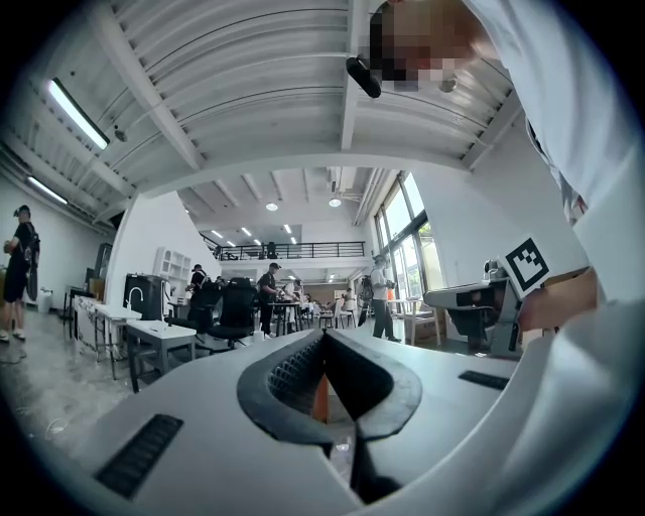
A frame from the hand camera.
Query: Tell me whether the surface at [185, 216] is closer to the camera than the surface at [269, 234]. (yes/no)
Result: yes
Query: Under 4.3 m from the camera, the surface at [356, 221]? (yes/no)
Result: no
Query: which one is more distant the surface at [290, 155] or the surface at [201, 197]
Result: the surface at [201, 197]
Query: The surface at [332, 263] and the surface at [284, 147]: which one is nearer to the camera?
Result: the surface at [284, 147]
